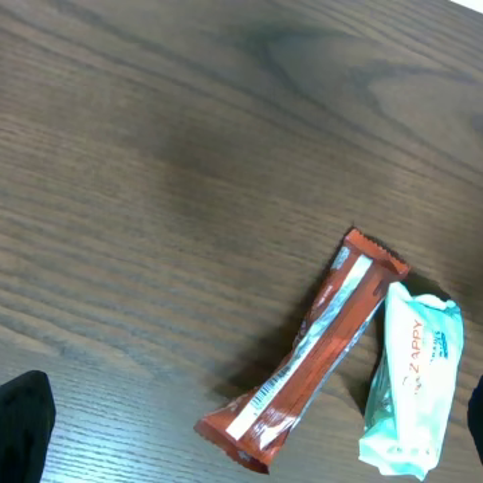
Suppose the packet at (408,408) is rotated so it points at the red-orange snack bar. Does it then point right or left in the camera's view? left
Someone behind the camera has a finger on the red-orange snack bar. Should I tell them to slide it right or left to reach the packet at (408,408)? right
